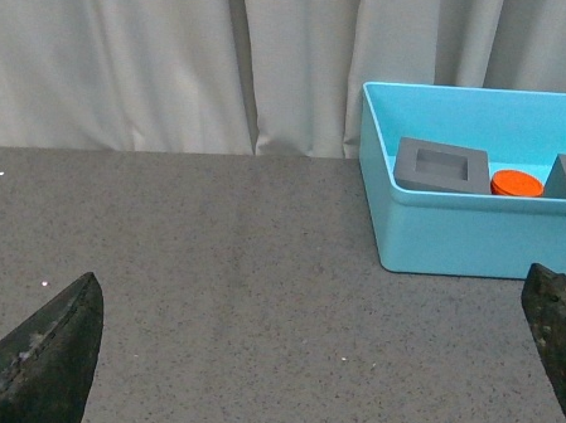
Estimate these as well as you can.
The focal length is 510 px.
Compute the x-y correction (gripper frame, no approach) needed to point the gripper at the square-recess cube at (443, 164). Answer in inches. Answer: 7.0 inches right / 6.4 inches down
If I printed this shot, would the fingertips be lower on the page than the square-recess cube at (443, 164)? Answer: yes
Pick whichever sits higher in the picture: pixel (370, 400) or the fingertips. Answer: the fingertips
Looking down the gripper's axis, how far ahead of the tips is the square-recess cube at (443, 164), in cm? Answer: 37.7 centimeters
